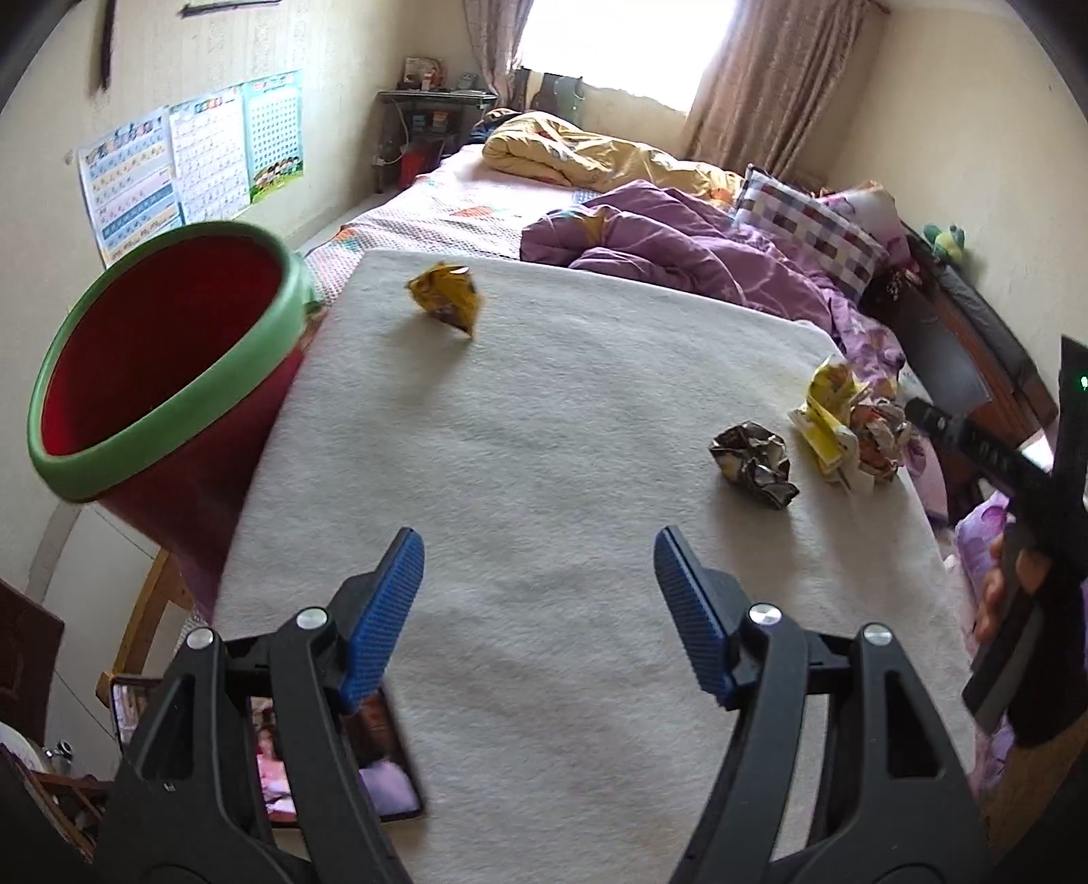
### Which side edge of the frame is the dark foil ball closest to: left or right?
Right.

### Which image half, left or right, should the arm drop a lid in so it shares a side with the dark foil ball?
Right.

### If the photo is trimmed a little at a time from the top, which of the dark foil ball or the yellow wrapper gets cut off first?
The yellow wrapper.

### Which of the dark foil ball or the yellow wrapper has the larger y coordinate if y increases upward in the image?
The yellow wrapper.

